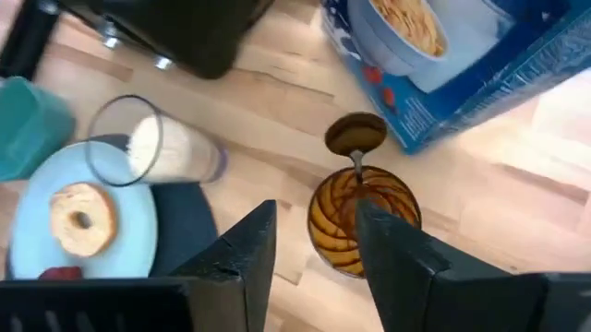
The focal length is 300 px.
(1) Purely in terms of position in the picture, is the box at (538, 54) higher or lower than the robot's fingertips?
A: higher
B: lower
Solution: A
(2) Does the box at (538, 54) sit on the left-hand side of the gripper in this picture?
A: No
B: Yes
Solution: A
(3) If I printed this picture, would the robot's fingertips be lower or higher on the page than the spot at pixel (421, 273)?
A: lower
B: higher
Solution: B
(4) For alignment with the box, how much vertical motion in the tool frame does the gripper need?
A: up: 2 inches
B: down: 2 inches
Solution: A
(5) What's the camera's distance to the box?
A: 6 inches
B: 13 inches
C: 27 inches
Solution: A
